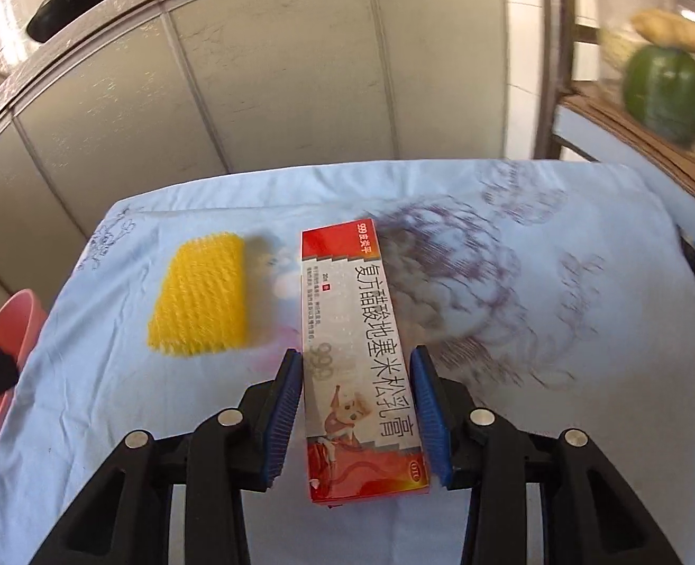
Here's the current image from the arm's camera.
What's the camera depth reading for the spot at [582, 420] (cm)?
Looks like 10.5 centimetres.
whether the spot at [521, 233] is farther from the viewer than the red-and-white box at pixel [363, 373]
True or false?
True.
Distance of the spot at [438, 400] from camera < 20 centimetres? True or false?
True.
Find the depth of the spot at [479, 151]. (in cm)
I'd estimate 85.1 centimetres.
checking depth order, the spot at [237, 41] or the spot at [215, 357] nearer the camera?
The spot at [215, 357], by the look of it.
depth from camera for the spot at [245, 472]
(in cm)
Looks like 6.6 centimetres.
